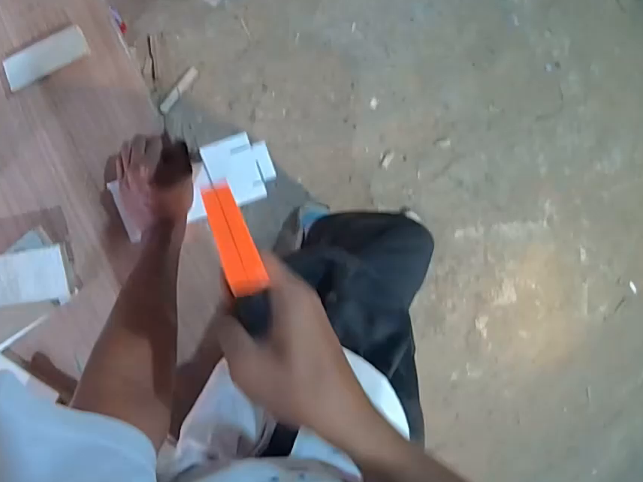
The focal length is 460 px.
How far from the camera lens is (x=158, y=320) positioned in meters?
0.382

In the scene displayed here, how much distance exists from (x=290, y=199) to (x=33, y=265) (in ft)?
3.034

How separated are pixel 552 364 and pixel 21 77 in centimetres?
189.9

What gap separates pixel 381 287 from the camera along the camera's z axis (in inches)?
21.24

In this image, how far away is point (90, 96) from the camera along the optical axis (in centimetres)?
52.4

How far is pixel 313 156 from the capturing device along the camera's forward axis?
1376mm

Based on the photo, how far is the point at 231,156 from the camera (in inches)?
21.62

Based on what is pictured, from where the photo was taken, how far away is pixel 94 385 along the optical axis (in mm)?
282

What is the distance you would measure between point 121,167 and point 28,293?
0.204 meters

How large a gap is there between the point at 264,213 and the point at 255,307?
3.538 ft

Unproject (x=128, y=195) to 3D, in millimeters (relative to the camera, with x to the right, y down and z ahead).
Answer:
(-228, -57, 516)

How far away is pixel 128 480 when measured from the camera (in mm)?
207

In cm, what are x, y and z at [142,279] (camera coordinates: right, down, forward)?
(-16.6, 3.6, 40.9)

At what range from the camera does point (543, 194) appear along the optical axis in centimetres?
150.4

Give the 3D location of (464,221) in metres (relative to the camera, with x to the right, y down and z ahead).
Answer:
(0.473, -0.065, 1.464)

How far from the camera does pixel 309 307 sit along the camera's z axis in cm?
27.0
